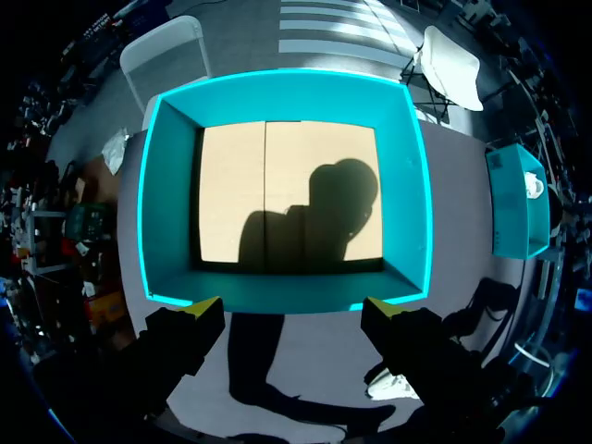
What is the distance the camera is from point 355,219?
0.334 meters

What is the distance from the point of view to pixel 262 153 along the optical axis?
0.330 meters

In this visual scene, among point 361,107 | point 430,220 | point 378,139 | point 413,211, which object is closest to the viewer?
point 430,220

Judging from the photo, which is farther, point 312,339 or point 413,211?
point 312,339

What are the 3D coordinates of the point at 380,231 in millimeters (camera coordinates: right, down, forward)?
(158, 10, 335)

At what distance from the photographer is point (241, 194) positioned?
33.0 centimetres

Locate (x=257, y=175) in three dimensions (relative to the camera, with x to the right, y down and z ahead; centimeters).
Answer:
(-6.4, -8.9, 33.0)

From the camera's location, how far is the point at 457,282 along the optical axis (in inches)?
13.48

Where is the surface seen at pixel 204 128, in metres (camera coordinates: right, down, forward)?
(-0.178, -0.196, 0.327)

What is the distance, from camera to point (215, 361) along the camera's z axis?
13.31 inches

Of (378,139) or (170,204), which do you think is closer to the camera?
(170,204)

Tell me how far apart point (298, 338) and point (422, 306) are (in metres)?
0.280

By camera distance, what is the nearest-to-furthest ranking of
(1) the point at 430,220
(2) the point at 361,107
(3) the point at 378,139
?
(1) the point at 430,220, (2) the point at 361,107, (3) the point at 378,139

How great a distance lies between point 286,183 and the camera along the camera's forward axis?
0.332 meters

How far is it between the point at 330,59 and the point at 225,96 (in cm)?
128.7

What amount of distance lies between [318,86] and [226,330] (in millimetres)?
456

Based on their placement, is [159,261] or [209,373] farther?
[209,373]

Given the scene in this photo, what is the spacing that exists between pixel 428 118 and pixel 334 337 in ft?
5.503

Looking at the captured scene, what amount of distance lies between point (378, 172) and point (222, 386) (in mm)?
598

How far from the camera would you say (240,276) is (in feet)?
1.039

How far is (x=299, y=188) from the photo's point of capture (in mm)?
332

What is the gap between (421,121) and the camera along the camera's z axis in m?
0.341

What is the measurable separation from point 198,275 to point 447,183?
548 mm
